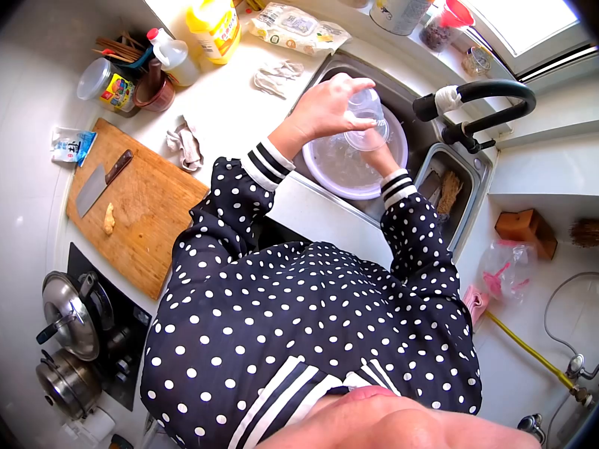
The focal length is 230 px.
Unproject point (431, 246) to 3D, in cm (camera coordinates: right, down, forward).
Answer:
(21.4, 3.4, 32.8)

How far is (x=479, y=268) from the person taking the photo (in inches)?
22.14

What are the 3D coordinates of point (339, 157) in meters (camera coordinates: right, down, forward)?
(0.122, -0.199, 0.663)

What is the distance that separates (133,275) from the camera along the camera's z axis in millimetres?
495

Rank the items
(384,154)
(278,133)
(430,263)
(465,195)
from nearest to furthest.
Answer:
(278,133) → (430,263) → (384,154) → (465,195)

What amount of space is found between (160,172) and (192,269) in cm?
37.1

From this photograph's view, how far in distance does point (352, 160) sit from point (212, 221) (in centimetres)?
50.9

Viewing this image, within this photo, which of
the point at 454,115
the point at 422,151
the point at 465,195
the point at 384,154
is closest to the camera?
the point at 384,154

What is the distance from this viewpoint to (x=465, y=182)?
24.14 inches

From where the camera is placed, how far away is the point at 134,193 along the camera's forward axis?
0.479 m

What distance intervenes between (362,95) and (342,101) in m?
0.058

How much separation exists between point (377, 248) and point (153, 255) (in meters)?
0.574

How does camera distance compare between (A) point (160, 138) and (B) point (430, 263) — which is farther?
(A) point (160, 138)

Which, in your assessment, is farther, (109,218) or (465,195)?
(465,195)

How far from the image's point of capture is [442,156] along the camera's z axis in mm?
634

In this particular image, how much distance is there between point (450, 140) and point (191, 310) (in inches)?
28.40

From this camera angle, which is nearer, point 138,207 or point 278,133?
point 278,133

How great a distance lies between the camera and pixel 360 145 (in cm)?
41.4

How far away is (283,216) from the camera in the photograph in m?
0.540

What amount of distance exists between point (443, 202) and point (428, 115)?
40.0 centimetres

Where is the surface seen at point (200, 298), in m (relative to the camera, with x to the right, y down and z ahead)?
(-0.097, 0.073, 0.203)

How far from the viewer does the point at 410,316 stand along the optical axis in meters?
0.270

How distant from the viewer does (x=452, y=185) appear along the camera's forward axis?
623 millimetres
